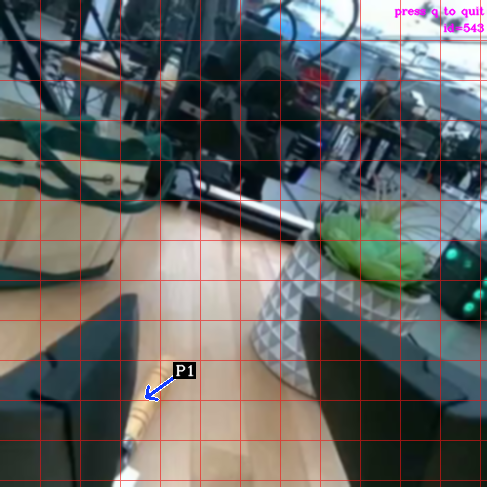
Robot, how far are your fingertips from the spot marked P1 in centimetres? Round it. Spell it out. Twenty-four centimetres
